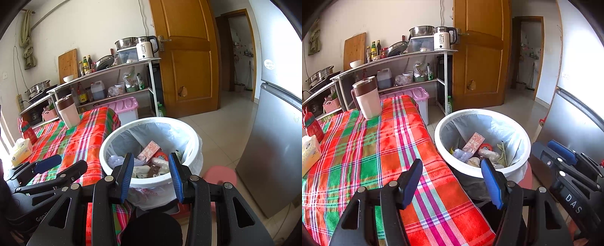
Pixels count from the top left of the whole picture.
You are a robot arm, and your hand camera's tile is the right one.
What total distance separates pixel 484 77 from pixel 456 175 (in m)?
1.317

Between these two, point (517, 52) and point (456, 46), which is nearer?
point (456, 46)

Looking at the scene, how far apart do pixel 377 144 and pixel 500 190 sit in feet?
0.887

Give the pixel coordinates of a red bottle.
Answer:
(312, 127)

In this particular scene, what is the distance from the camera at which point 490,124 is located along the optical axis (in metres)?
0.368

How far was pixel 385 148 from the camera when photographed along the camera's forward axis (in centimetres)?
22.7

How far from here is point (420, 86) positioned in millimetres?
1314

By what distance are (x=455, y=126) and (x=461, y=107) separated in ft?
3.488

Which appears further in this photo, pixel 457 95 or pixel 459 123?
pixel 457 95

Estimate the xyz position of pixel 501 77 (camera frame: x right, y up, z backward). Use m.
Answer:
(0.668, 0.695, -1.322)

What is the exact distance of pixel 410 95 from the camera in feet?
3.316

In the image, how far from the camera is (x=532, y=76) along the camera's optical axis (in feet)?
8.671

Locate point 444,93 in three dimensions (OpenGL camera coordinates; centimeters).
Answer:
(-8.3, 41.2, -125.5)

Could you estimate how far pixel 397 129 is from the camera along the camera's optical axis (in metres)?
0.283

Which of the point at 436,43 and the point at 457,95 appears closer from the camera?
the point at 436,43

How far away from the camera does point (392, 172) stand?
0.182 metres

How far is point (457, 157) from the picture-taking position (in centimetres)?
22.8

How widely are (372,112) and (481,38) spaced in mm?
1256
